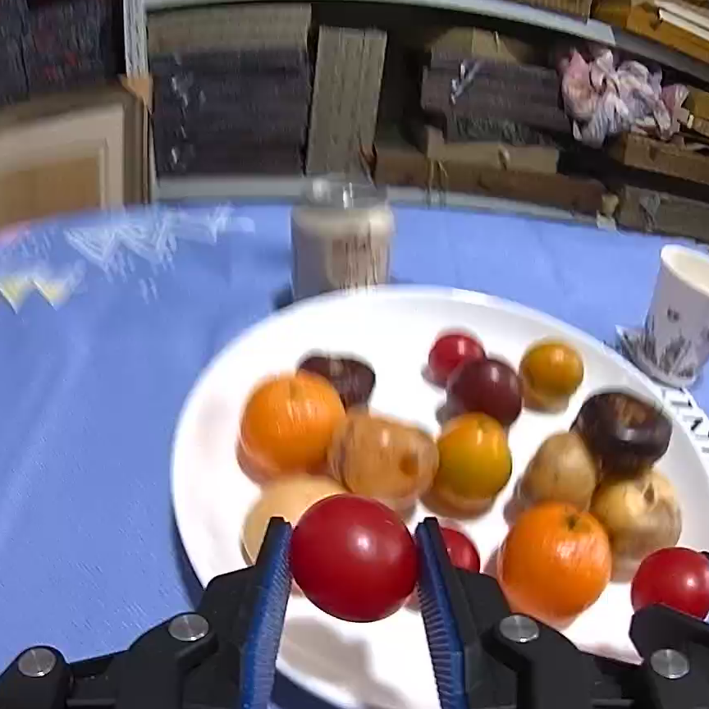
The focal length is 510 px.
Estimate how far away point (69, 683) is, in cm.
6.5
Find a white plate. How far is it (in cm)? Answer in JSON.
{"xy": [195, 475], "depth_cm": 19.8}
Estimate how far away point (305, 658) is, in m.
0.15
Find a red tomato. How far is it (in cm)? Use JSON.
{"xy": [350, 537], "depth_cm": 10.9}
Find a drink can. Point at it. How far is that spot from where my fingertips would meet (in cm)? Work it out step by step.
Where the fingertips would meet: at (349, 541), depth ~ 13.1 cm
Drink can: at (343, 242), depth ~ 28.3 cm
Ahead = object depth - fingertip depth = 28.3 - 13.1 = 15.2 cm
Right of the fingertips ~ -0.4 cm
Down from the fingertips ~ -13.2 cm
Total distance = sqrt(ahead**2 + right**2 + down**2) = sqrt(15.2**2 + (-0.4)**2 + (-13.2)**2) = 20.1 cm
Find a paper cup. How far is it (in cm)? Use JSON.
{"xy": [689, 314], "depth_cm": 27.4}
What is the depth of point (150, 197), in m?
1.12
